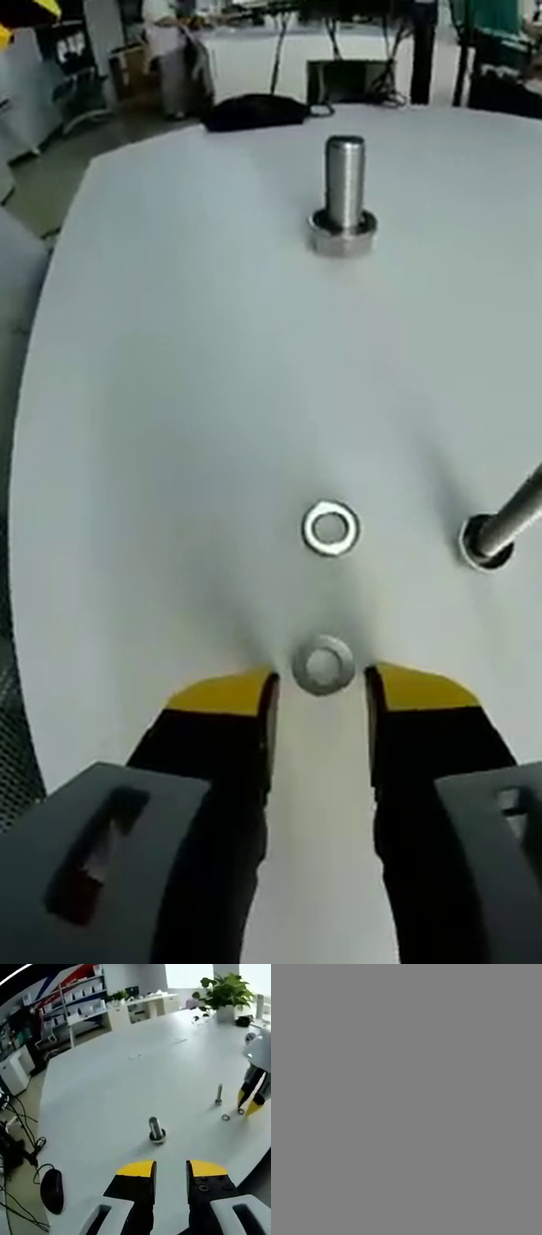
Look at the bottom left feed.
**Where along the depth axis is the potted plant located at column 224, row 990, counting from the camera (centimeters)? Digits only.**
66.5

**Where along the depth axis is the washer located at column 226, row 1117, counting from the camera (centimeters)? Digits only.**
32.0

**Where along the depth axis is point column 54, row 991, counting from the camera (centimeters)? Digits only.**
386.0

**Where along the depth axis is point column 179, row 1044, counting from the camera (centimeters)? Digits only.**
66.0

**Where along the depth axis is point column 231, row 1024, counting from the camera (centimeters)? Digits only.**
77.7

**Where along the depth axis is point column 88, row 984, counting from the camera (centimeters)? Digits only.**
411.3

